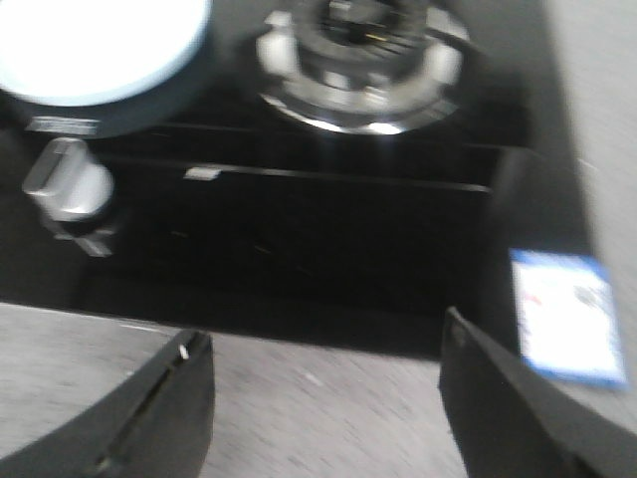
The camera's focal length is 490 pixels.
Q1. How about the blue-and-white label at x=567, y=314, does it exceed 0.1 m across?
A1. no

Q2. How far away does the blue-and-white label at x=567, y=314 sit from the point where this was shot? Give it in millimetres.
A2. The camera is 266 mm from the blue-and-white label at x=567, y=314.

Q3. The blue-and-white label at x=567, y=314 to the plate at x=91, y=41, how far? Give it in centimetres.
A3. Looks like 40.9 cm.

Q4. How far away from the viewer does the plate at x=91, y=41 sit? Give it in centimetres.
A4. Looks like 41.4 cm.

